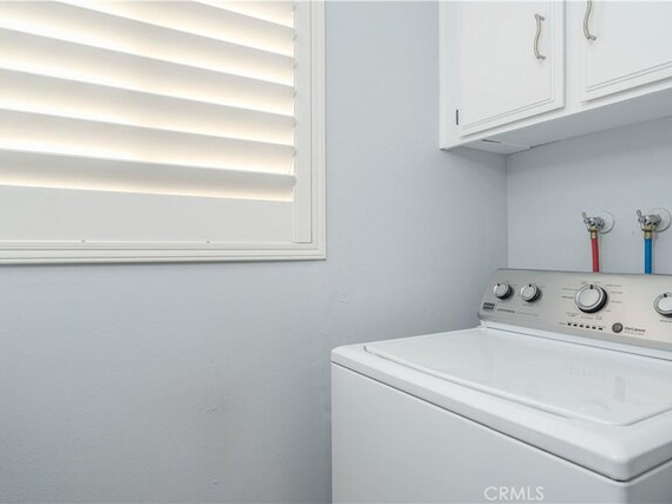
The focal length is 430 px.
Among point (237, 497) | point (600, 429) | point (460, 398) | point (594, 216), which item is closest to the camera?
point (600, 429)

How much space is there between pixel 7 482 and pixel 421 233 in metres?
1.19

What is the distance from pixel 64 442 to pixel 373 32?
133cm

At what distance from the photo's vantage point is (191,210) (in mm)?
1043

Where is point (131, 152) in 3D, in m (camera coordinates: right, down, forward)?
(-0.47, -0.23, 0.99)

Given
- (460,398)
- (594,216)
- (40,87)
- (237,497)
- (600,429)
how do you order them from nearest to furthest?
1. (600,429)
2. (460,398)
3. (40,87)
4. (237,497)
5. (594,216)

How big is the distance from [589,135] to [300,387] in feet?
3.83

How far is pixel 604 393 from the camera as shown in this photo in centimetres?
68

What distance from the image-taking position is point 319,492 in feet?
3.93

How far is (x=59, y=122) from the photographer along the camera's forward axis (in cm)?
92

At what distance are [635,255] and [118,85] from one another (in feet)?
4.71

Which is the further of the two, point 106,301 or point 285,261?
point 285,261

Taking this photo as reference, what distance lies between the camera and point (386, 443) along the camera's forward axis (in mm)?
810

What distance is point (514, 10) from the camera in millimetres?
1177

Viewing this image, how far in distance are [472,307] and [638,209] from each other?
0.57 meters

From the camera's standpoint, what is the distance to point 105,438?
0.95 meters

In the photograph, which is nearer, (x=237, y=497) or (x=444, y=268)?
(x=237, y=497)

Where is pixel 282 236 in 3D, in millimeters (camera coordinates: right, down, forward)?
(-143, -41, 1156)

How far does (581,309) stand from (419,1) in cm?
106

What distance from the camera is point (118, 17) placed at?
0.97 m

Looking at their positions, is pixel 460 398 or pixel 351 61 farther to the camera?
pixel 351 61

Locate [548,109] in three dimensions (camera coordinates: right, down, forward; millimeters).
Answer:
(551, -370, 1114)

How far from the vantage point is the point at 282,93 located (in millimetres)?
1153
